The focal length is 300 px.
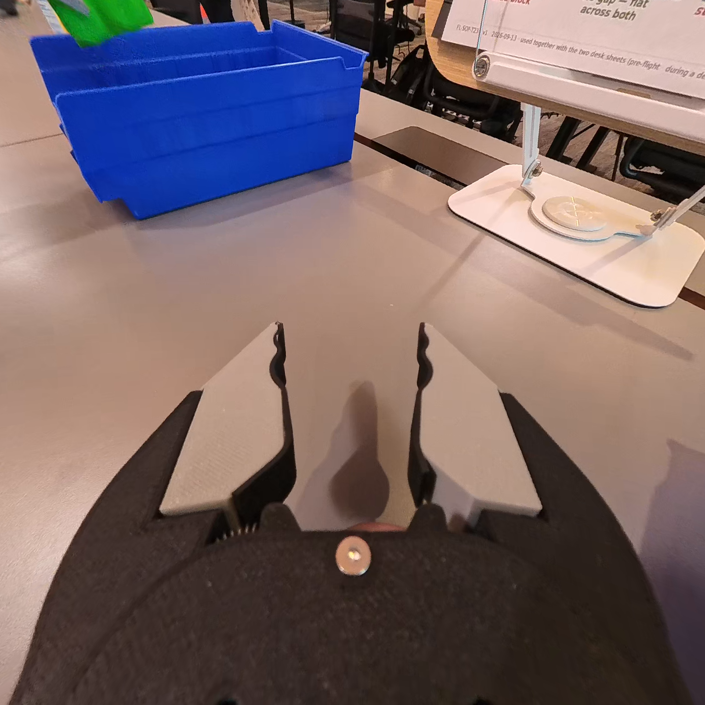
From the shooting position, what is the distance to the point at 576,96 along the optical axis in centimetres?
18.5

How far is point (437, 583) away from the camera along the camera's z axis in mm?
47

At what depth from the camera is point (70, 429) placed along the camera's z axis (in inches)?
6.87

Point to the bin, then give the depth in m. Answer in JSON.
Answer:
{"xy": [213, 122], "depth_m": 0.272}

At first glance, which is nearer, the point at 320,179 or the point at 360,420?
the point at 360,420

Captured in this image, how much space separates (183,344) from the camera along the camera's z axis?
0.698 feet

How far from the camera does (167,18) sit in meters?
0.910

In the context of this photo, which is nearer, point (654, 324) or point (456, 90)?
point (654, 324)

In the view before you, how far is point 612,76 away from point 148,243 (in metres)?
0.369

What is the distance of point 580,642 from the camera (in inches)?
1.61

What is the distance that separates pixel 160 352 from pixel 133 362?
1.7 centimetres

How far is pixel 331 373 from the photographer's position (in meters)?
0.203

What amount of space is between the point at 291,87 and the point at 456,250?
0.738 feet

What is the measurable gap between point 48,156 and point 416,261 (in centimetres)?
48.2

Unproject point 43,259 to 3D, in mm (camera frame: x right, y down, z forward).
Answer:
(-271, -82, 260)

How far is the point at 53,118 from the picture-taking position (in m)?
0.444

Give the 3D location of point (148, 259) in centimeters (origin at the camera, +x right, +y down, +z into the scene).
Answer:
(-18.2, -8.3, 26.5)

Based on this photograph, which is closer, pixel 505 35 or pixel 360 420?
pixel 360 420

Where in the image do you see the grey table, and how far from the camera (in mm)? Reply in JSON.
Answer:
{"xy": [267, 275], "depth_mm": 258}

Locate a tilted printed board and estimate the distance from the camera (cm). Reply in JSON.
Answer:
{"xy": [595, 49], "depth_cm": 18.0}

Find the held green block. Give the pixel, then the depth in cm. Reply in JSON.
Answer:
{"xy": [105, 19], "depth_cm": 22.8}
